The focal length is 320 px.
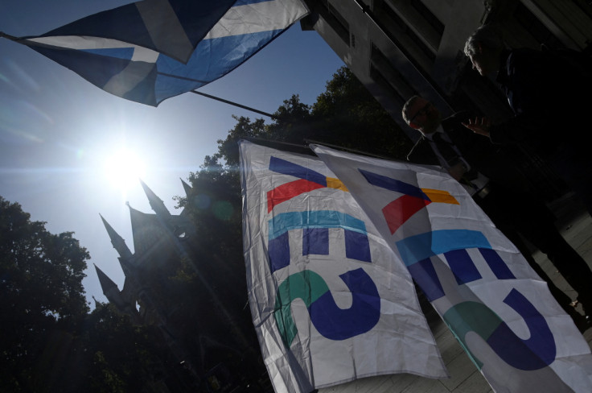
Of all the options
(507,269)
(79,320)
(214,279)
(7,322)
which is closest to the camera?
(507,269)

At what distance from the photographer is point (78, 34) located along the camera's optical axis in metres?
4.66

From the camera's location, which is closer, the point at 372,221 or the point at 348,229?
the point at 372,221

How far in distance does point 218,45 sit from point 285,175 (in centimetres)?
336

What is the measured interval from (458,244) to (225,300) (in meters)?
29.5

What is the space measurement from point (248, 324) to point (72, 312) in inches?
547

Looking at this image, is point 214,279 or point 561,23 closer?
point 561,23

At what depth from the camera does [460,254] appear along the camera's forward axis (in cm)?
197

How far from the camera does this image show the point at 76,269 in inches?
1022

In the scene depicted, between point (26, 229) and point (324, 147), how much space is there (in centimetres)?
2945

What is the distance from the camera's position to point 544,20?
15.7 ft

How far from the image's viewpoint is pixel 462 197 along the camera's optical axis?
7.73 feet

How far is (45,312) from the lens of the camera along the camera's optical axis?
22.0 meters

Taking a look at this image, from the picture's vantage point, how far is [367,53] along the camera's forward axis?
1128 centimetres

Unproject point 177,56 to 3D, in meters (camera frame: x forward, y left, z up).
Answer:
(4.39, 1.63, 1.91)

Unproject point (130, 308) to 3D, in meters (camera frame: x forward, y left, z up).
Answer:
(48.75, 25.15, -16.95)

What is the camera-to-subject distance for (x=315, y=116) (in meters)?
22.4

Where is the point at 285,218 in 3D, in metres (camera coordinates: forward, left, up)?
(3.20, 0.10, -0.22)

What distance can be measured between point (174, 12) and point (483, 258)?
194 inches

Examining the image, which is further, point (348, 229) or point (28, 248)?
point (28, 248)

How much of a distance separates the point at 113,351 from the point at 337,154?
26802 mm

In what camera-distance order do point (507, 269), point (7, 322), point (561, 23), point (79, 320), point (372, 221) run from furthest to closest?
point (79, 320) > point (7, 322) > point (561, 23) > point (372, 221) > point (507, 269)

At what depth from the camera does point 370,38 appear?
1027 cm
